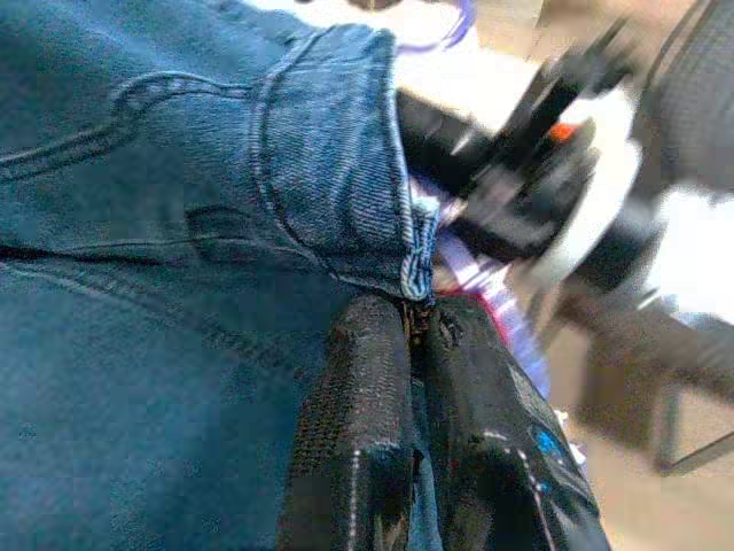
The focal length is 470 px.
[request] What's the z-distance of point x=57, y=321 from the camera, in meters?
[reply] It's 0.183 meters away.
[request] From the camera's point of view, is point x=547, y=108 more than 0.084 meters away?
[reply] yes
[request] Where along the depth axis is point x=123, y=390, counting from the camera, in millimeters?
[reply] Estimated at 177 millimeters.
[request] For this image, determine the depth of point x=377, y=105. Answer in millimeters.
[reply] Approximately 102 millimeters.
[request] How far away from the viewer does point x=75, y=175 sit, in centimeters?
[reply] Roughly 15.8 centimeters.
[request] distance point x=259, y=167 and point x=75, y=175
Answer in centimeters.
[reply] Estimated: 9.4 centimeters.
